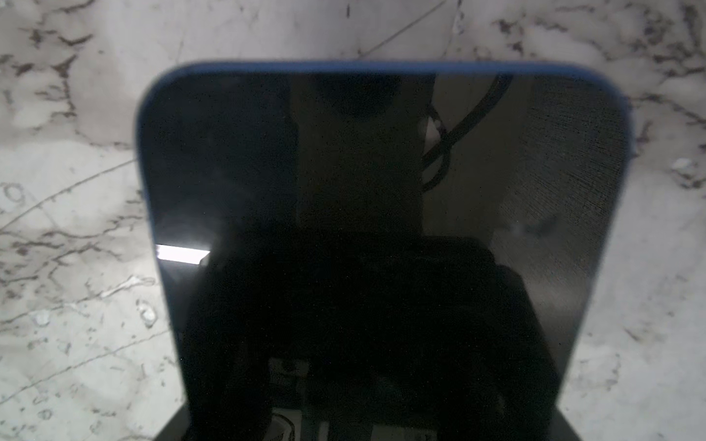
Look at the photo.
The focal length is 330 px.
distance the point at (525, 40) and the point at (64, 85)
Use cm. 12.0 centimetres.
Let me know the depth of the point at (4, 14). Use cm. 7.7 centimetres.
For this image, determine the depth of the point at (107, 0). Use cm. 7.6 centimetres.
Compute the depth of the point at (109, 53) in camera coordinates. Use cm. 8.0 centimetres.
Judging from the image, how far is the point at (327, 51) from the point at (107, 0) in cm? 5.6 centimetres.
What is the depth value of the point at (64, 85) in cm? 8.3 centimetres.
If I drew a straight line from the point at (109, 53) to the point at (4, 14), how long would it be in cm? 2.7 centimetres.
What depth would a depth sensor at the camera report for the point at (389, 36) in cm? 8.0 centimetres.
